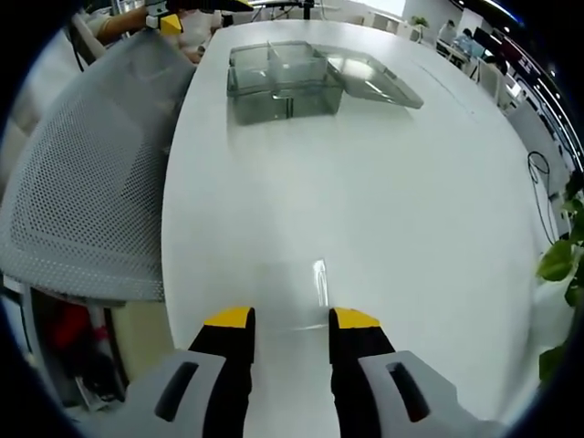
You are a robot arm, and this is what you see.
Estimate how far from the lens the surface at (x=363, y=196) is.
1) 13 in 2) 4 in 3) 9 in 4) 6 in
4
Is the camera more than 20 in away from the surface at (x=249, y=125)?
1) Yes 2) No
2
distance from camera to the surface at (x=216, y=325)?
1) 3 in 2) 7 in 3) 2 in
1
How far back from the lens is the surface at (x=379, y=259)?
1) 11 in 2) 5 in
2
Need depth of the surface at (x=377, y=93) from the camera.
1) 10 in 2) 6 in
2
What's the camera's distance to the surface at (x=247, y=161)?
1) 21 in 2) 12 in 3) 6 in
3
